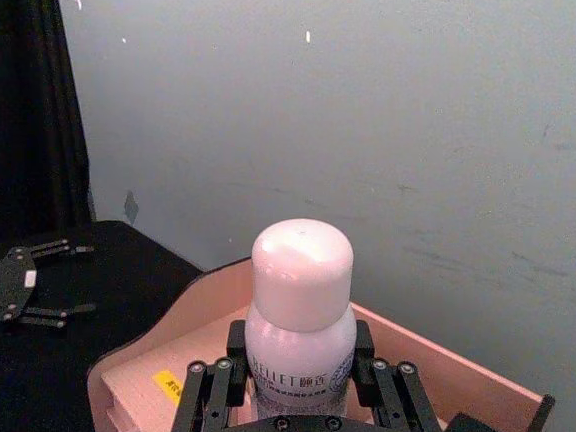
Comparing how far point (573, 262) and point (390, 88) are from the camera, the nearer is point (573, 262).
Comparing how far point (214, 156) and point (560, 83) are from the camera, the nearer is point (560, 83).
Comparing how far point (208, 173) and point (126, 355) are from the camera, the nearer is point (126, 355).
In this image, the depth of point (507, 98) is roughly 302 millimeters.
